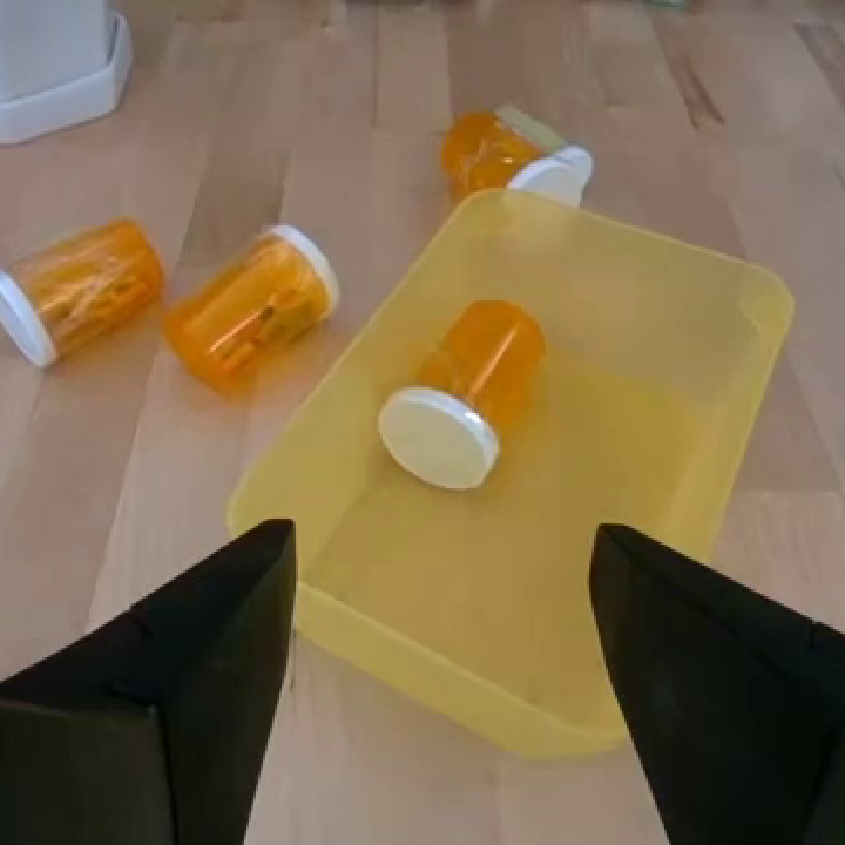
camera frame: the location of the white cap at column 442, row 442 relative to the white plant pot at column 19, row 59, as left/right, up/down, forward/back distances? right 22.2 cm, then down 21.0 cm, then back 13.8 cm
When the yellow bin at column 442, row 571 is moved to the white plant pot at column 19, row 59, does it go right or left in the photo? left
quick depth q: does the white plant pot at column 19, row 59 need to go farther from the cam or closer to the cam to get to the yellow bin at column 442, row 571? closer
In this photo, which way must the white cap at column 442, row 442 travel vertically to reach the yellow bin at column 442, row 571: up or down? down
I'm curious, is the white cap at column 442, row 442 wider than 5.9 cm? no
